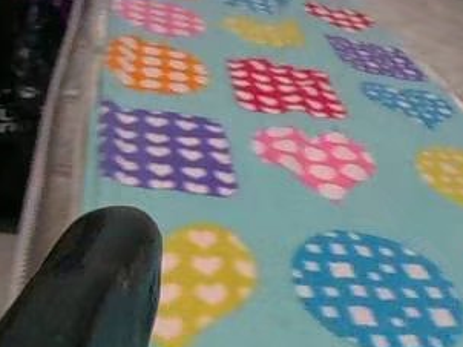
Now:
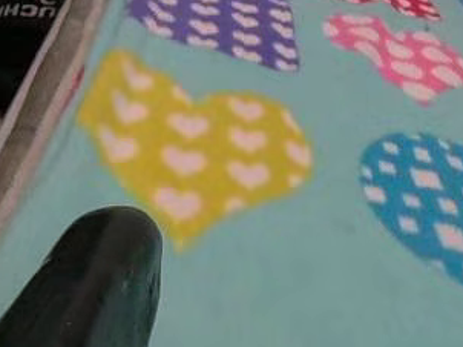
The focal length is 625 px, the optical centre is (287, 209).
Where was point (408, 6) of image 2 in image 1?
[320, 108]
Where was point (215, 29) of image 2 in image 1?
[169, 169]
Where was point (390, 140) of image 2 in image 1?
[312, 241]
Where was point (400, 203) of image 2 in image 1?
[323, 294]
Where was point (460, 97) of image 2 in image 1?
[366, 190]
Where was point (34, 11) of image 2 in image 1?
out of view
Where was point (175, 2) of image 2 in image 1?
[134, 149]
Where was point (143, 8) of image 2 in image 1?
[112, 164]
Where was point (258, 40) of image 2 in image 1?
[203, 172]
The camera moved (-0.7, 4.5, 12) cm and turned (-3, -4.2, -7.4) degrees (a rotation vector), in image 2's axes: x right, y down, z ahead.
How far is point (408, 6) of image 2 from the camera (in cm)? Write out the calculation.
Match in image 1: (320, 108)
Lens distortion: small
With the camera's turn undone = (320, 108) rotated by (3, 4.2, 7.4) degrees = (382, 81)
Disparity in y = 81 - 6 = 75 px
Pixels from centre = 81 - 209 = -128 px
Depth = (focal length * move down - pixels from centre * move ahead) / disparity = (625 * 4.5 - (-128) * 12) / 75 = (2812.5 - (-1536)) / 75 = 4348.5 / 75 = 58.0 cm
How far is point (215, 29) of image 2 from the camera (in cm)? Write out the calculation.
Match in image 1: (169, 169)
Lens distortion: small
With the camera's turn undone = (169, 169) rotated by (3, 4.2, 7.4) degrees = (223, 125)
Disparity in y = 125 - 29 = 96 px
Pixels from centre = 125 - 209 = -84 px
Depth = (focal length * move down - pixels from centre * move ahead) / disparity = (625 * 4.5 - (-84) * 12) / 96 = (2812.5 - (-1008)) / 96 = 3820.5 / 96 = 39.8 cm
